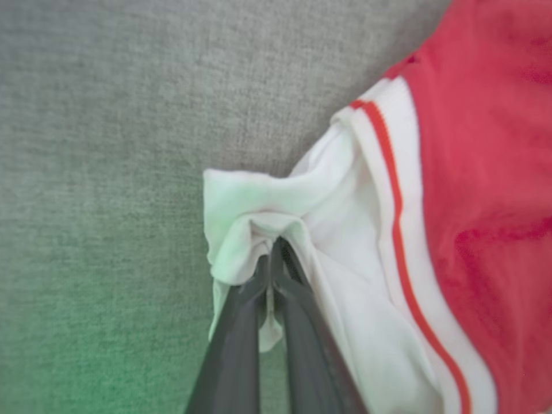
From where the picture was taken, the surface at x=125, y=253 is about 2.9 inches away.
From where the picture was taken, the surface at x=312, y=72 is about 3.2 inches away.
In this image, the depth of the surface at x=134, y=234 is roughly 2.9 inches.
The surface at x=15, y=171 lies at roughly 2.6 inches from the camera.
